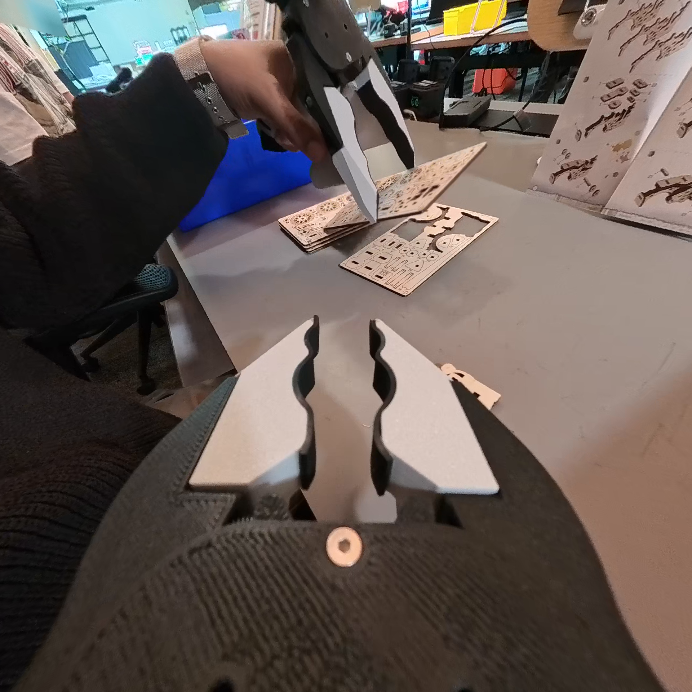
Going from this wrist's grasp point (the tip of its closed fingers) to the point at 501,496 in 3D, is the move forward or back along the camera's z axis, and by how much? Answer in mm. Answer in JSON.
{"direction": "back", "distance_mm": 91}

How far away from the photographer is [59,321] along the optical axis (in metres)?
0.281

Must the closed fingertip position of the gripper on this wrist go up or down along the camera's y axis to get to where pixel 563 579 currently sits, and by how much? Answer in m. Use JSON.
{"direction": "down", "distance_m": 0.054}

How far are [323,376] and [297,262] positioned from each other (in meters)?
0.168

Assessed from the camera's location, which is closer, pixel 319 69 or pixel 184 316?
pixel 319 69

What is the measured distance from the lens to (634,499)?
0.142m

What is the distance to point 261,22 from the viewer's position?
932mm

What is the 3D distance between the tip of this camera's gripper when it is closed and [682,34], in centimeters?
37.2

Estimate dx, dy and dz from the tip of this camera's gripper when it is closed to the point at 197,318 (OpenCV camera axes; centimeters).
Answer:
(-18.8, -2.0, 21.5)

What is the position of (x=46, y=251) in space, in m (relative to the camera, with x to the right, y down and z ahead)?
(-0.259, -0.081, 0.251)

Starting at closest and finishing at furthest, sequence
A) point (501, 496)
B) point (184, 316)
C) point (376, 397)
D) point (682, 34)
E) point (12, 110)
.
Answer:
point (501, 496)
point (376, 397)
point (682, 34)
point (184, 316)
point (12, 110)

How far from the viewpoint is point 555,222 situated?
1.008 feet

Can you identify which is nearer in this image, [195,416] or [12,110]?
[195,416]

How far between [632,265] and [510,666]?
327mm

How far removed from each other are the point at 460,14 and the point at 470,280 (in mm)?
2318

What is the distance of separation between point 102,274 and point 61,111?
88.8 cm

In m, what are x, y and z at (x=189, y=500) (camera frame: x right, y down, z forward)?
(-0.033, 0.032, 0.060)

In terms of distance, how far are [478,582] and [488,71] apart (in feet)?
12.170

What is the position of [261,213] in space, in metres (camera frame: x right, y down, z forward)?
(-0.129, -0.201, 0.440)

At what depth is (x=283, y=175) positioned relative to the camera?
45.8 cm

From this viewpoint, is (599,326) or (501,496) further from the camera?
(599,326)

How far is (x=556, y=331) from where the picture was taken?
0.707ft

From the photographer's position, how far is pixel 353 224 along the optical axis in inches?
13.62

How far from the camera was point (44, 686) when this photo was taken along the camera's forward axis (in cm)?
3.9

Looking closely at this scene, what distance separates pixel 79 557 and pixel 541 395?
267 millimetres

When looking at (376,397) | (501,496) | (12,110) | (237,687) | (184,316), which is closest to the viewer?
(237,687)

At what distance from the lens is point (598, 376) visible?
188 millimetres
